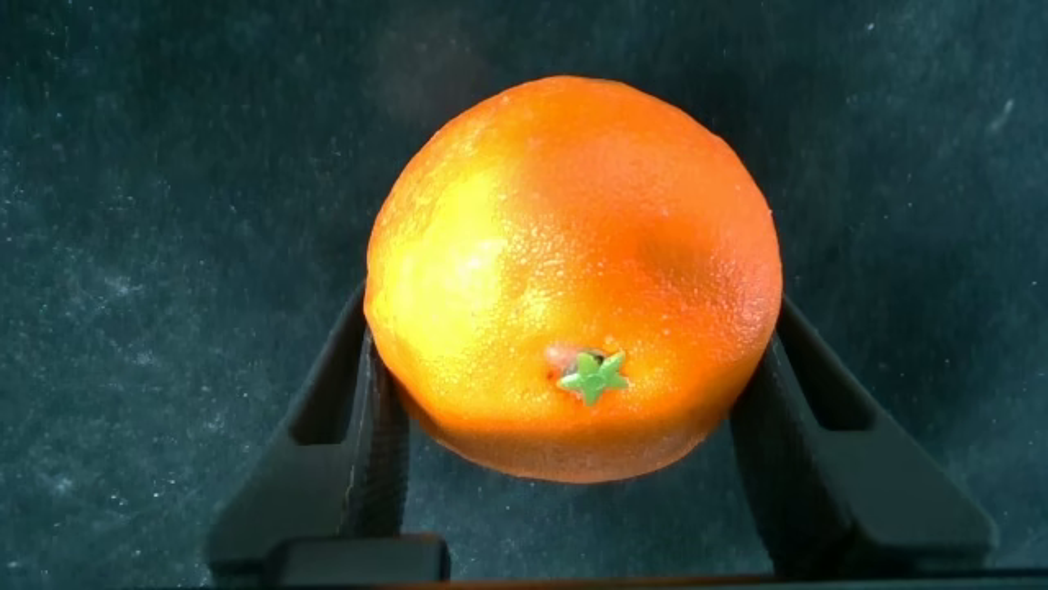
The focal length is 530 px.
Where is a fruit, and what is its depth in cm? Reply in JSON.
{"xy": [573, 289], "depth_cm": 7.3}
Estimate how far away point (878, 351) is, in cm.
16.5
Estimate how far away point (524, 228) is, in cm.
7.2
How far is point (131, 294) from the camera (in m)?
0.114
